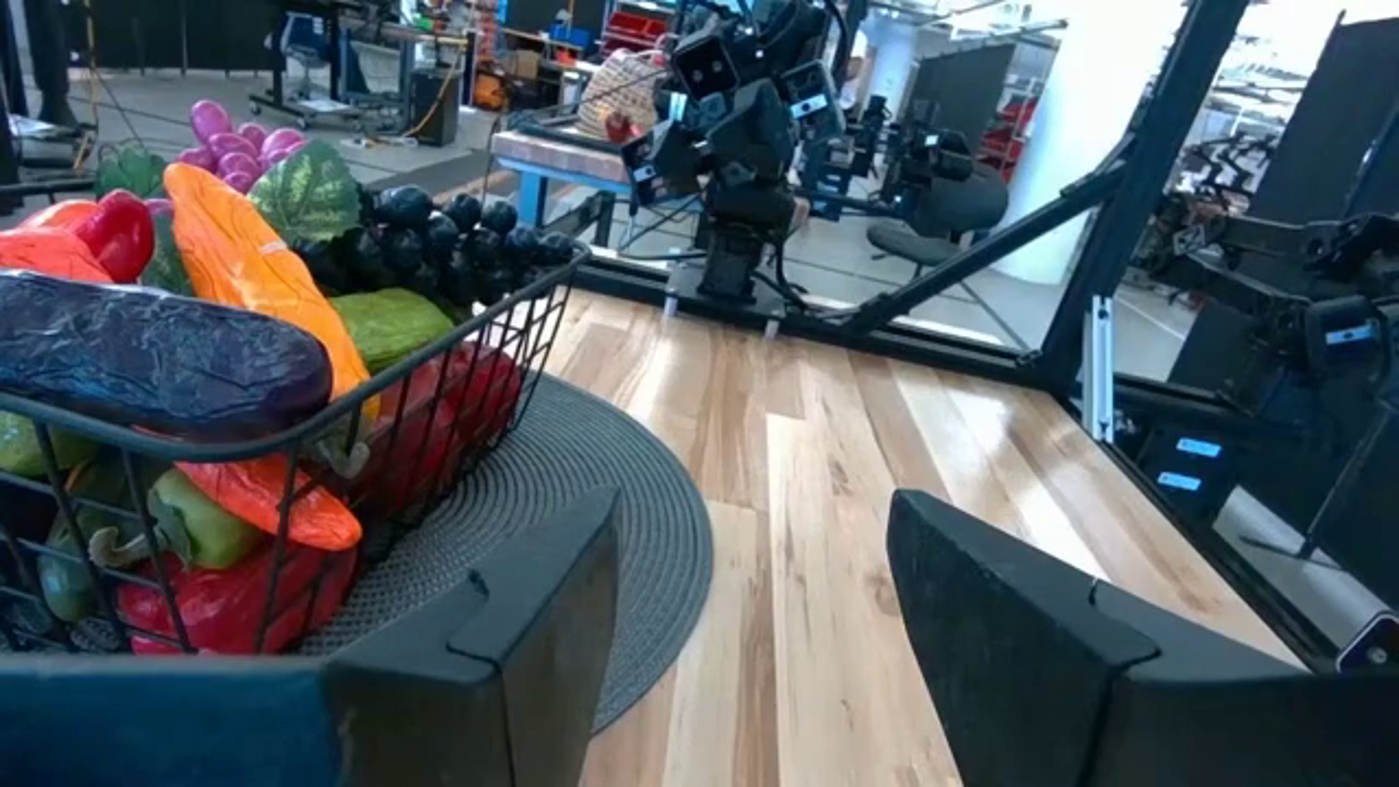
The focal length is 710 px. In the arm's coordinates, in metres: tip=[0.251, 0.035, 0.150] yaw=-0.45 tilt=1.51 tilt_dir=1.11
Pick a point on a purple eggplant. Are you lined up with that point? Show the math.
Purple eggplant: at (151, 359)
Where the gripper would land if it went straight down: below the picture
Error right in the picture ≈ -0.145 m
Error up in the picture ≈ 0.070 m
Picture right, in the arm's axes = (cos(yaw), sin(yaw)) = (cos(-0.45), sin(-0.45)) = (0.900, -0.435)
Picture up, in the arm's axes = (-sin(yaw), cos(yaw)) = (0.435, 0.900)
Move = error right × picture right + error up × picture up = -0.145 × (0.900, -0.435) + 0.070 × (0.435, 0.900) = (-0.100, 0.126) m
New position = tip + move = (0.251, 0.035) + (-0.100, 0.126) = (0.151, 0.161) m
Distance to move = √((-0.100)² + 0.126²) = 0.161 m
Lined up (within 0.02 m)? 0.161 ≥ 0.02, so no
